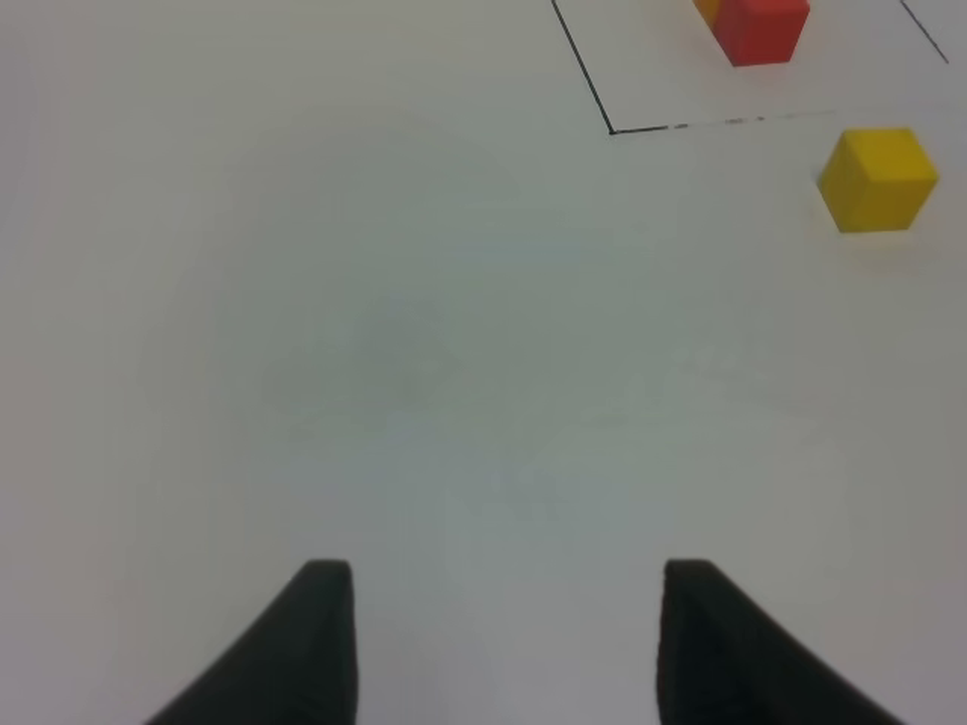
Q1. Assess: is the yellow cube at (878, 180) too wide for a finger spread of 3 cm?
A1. yes

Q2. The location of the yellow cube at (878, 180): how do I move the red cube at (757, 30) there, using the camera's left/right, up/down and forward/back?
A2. right: 3.2 cm, then down: 11.4 cm, then back: 10.3 cm

